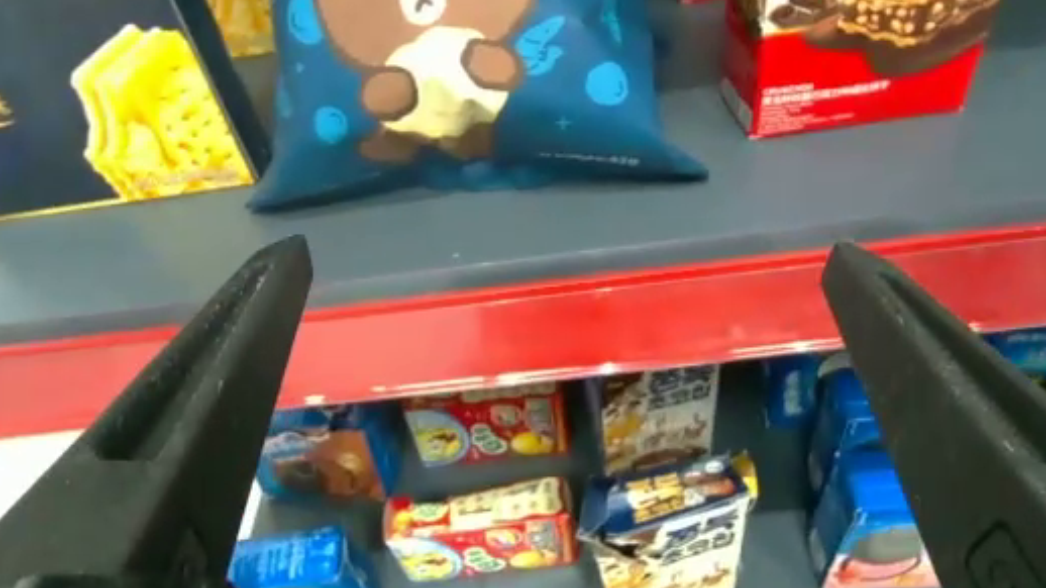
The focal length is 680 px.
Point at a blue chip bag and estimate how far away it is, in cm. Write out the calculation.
Position in the image: (467, 39)
Edge pixels: (281, 67), (653, 67)
Span in pixels = 653 − 281 = 372 px
Real span ≈ 14.6 cm
Depth = focal length × real span ÷ span in pixels = 680 × 14.6 ÷ 372 = 26.7 cm
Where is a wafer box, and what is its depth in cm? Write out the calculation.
Position in the image: (863, 5)
Edge pixels: (729, 32), (986, 32)
Span in pixels = 986 − 729 = 257 px
Real span ≈ 10.4 cm
Depth = focal length × real span ÷ span in pixels = 680 × 10.4 ÷ 257 = 27.5 cm
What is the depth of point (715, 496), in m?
0.439
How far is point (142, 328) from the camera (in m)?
0.275
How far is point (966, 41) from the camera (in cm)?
28.5
